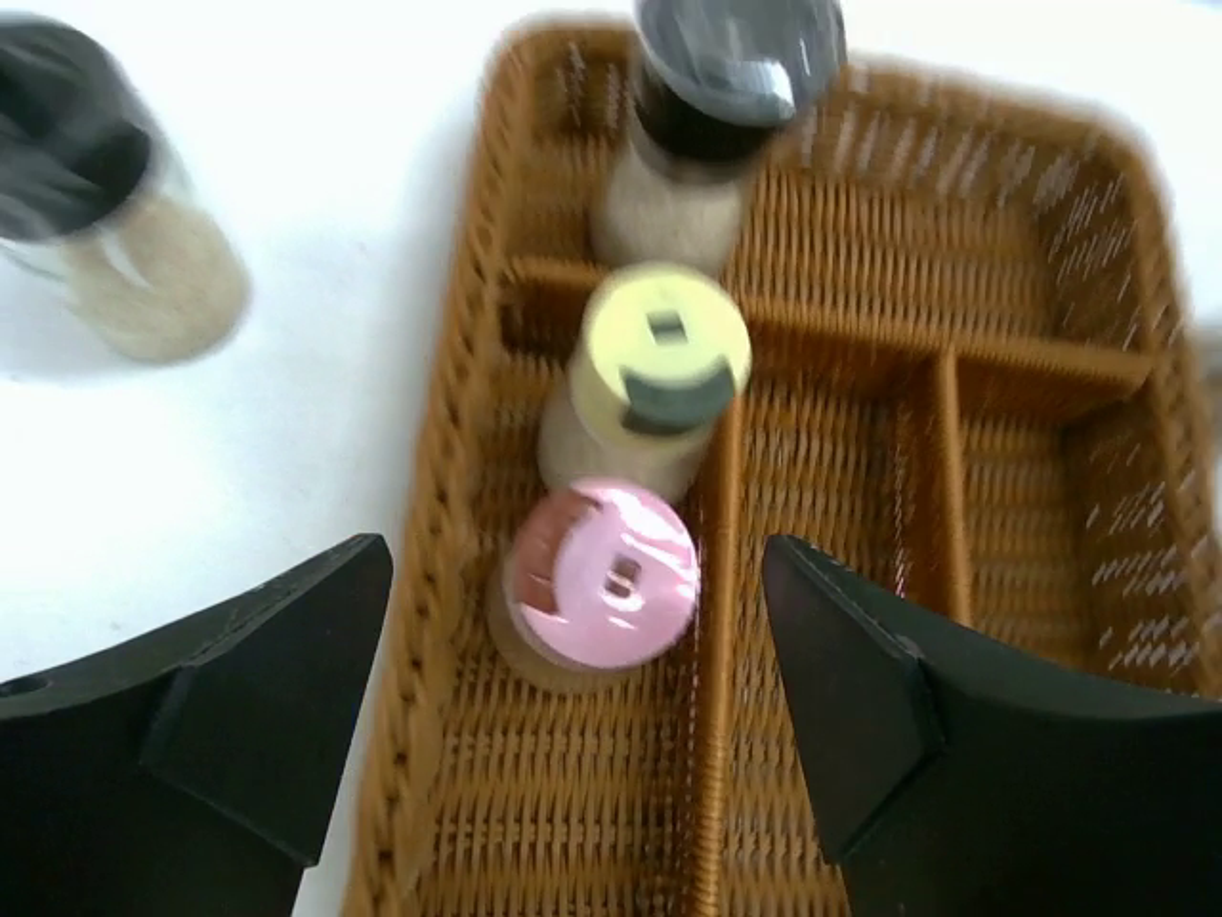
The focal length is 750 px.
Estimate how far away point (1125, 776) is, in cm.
4.9
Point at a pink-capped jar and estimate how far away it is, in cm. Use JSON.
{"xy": [596, 587], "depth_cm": 18.3}
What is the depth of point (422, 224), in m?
0.337
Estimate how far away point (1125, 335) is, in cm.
31.1
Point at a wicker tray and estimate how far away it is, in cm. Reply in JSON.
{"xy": [982, 486], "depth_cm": 32.6}
